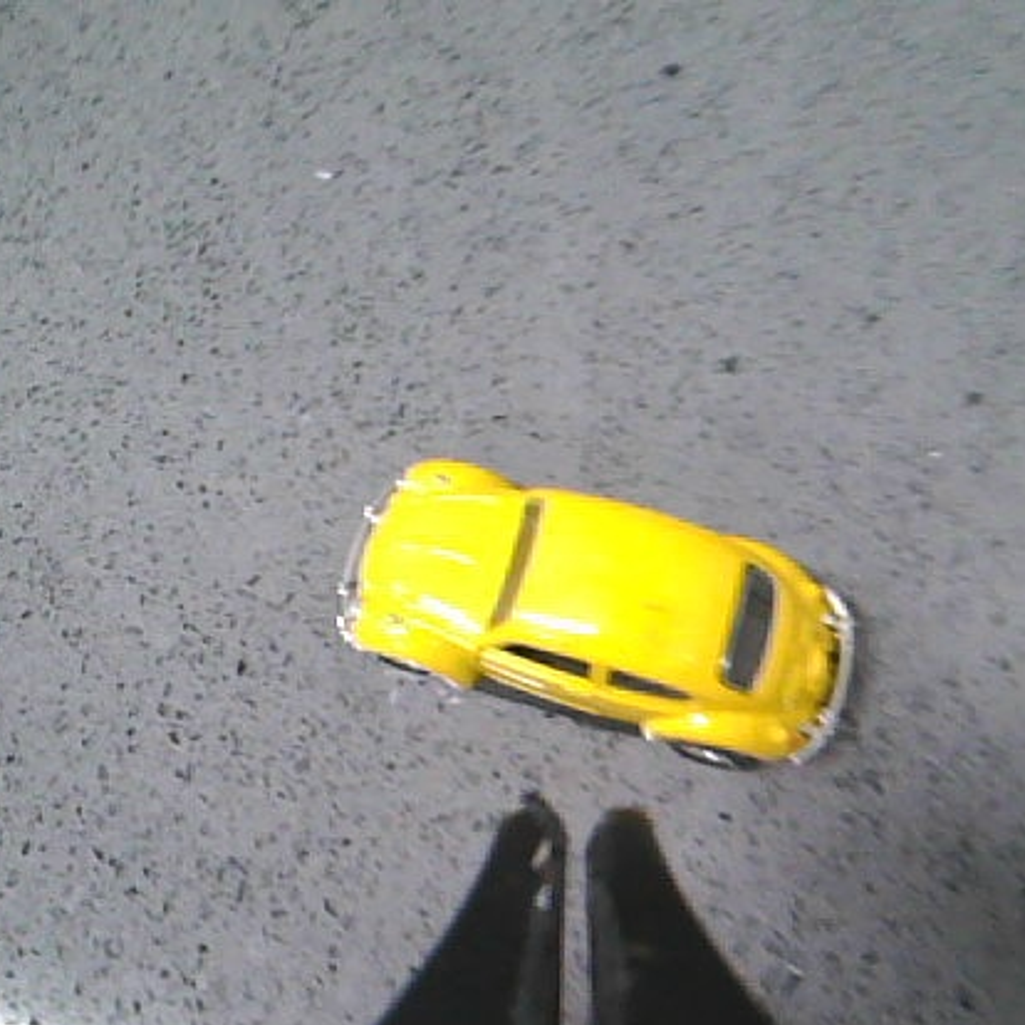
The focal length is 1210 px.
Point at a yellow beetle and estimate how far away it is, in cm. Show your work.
Location: (662, 625)
Edge pixels: (571, 708), (635, 505)
Size in pixels = √((635 - 571)² + (708 - 505)²) = 213 px
Real size ≈ 4.6 cm
Distance = focal length · real size / size in pixels = 1210 · 4.6 / 213 = 26.1 cm
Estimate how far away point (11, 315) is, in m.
0.309
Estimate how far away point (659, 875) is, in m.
0.099
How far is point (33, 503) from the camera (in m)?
0.291
